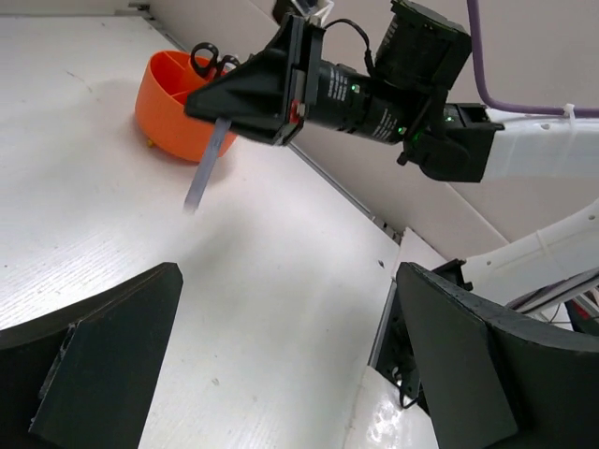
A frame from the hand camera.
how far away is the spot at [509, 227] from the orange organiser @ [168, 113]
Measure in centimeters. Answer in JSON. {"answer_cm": 66.5}
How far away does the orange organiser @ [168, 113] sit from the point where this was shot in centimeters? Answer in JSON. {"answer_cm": 46.6}
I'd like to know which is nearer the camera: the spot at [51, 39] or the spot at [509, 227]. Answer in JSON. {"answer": "spot at [51, 39]"}
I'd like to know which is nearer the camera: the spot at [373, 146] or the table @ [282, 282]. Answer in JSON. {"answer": "table @ [282, 282]"}
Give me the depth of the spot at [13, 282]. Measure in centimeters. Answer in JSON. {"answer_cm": 32.1}
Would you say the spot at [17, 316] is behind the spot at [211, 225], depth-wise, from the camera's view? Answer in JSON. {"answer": false}
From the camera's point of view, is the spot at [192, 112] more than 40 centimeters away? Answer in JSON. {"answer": false}
